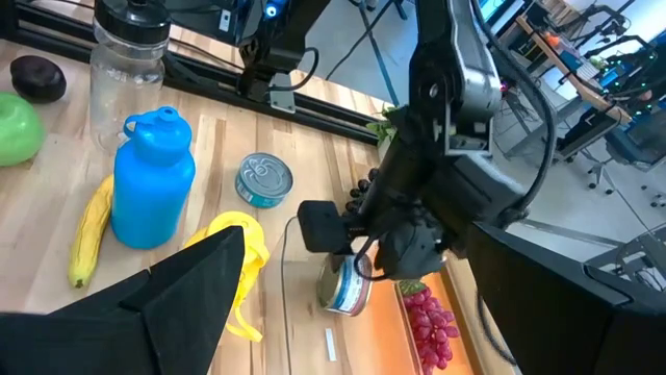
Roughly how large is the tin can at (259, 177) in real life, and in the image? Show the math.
Real span ≈ 8.2 cm
Edge pixels: (241, 164), (284, 196)
Span in pixels = √((284 − 241)² + (196 − 164)²) = 54 px
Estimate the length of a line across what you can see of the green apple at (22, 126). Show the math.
Real span ≈ 6.7 cm
Edge pixels: (22, 99), (22, 160)
Span in pixels = 160 − 99 = 61 px
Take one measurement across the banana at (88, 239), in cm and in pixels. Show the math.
Real span ≈ 12.2 cm
Edge pixels: (75, 287), (105, 178)
Span in pixels = √((105 − 75)² + (287 − 178)²) = 113 px
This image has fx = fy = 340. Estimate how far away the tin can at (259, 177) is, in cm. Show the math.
Distance from the camera = focal length × real span / span in pixels = 340 × 8.2 / 54 = 51.6 cm
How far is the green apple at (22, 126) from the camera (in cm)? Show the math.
Distance from the camera = focal length × real span / span in pixels = 340 × 6.7 / 61 = 37.3 cm
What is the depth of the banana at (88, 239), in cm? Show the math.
Distance from the camera = focal length × real span / span in pixels = 340 × 12.2 / 113 = 36.7 cm
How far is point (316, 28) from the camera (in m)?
3.00
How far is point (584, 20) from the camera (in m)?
3.31
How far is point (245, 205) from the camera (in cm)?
50.9
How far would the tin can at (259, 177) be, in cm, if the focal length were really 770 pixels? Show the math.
Distance from the camera = focal length × real span / span in pixels = 770 × 8.2 / 54 = 116.9 cm
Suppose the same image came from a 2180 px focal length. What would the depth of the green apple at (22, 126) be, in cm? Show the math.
Distance from the camera = focal length × real span / span in pixels = 2180 × 6.7 / 61 = 239.4 cm
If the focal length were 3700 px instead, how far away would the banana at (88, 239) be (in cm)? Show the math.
Distance from the camera = focal length × real span / span in pixels = 3700 × 12.2 / 113 = 399.5 cm
